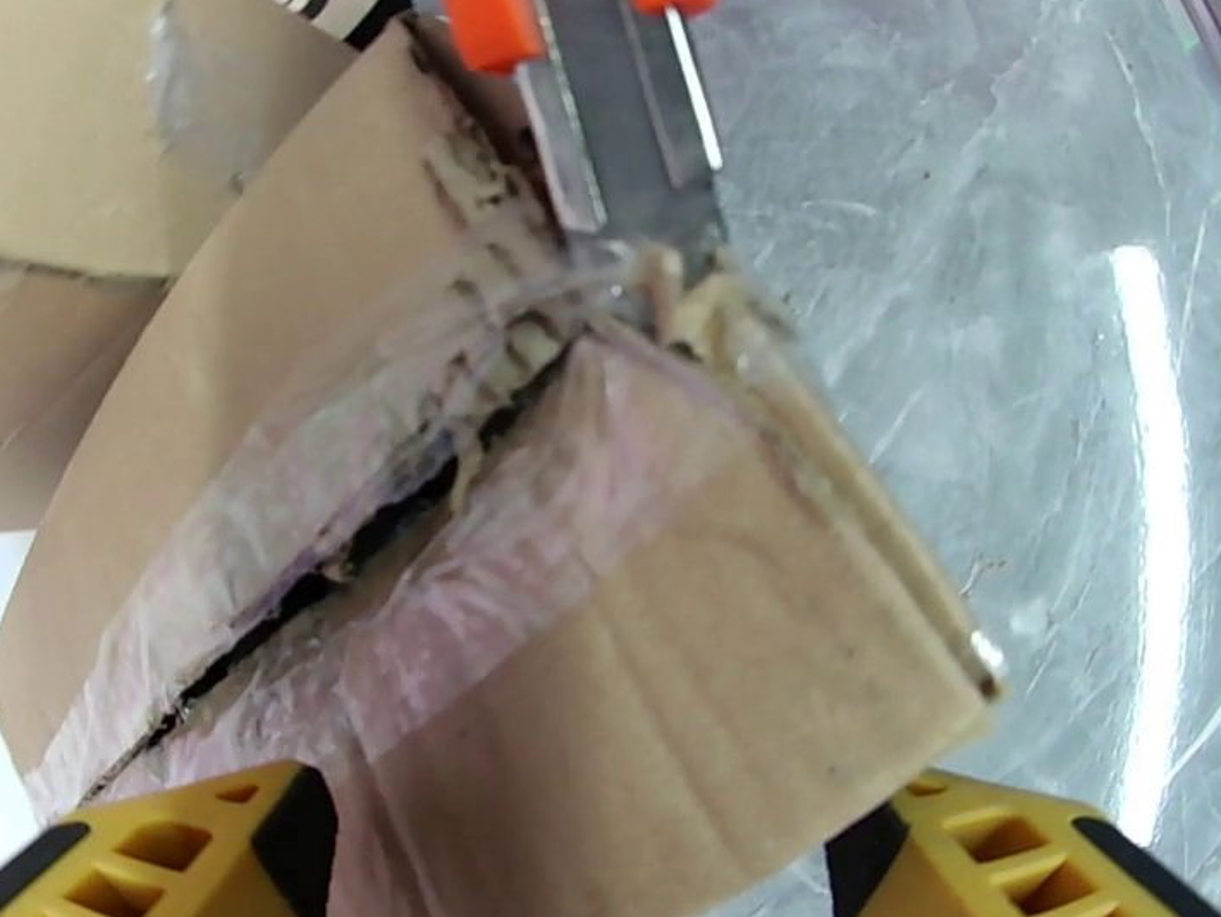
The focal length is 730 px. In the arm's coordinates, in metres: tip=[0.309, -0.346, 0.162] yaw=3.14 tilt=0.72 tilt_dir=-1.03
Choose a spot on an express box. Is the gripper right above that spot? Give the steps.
Express box: pixel (687, 678)
Where the gripper would land: (600, 799)
Offset right in the image ~ 0.018 m
Offset up in the image ~ 0.023 m
Image right, in the arm's axes = (cos(yaw), sin(yaw)) = (cos(3.14), sin(3.14)) = (-1.000, 0.002)
Image up, in the arm's axes = (-sin(yaw), cos(yaw)) = (-0.002, -1.000)
Move = offset right * image right + offset up * image up = 0.018 * (-1.000, 0.002) + 0.023 * (-0.002, -1.000) = (-0.018, -0.023) m
Target = tip + move = (0.309, -0.346) + (-0.018, -0.023) = (0.291, -0.369) m
Distance to move = sqrt((-0.018)**2 + (-0.023)**2) = 0.029 m
Lined up (within 0.02 m)? 0.029 >= 0.02, so no
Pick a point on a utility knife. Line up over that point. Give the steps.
Utility knife: pixel (601, 59)
Where the gripper would land: (600, 799)
Offset right in the image ~ 0.014 m
Offset up in the image ~ 0.084 m
Image right, in the arm's axes = (cos(yaw), sin(yaw)) = (cos(3.14), sin(3.14)) = (-1.000, 0.002)
Image up, in the arm's axes = (-sin(yaw), cos(yaw)) = (-0.002, -1.000)
Move = offset right * image right + offset up * image up = 0.014 * (-1.000, 0.002) + 0.084 * (-0.002, -1.000) = (-0.014, -0.084) m
Target = tip + move = (0.309, -0.346) + (-0.014, -0.084) = (0.295, -0.430) m
Distance to move = sqrt((-0.014)**2 + (-0.084)**2) = 0.085 m
Lined up already (within 0.02 m)? 0.085 >= 0.02, so no
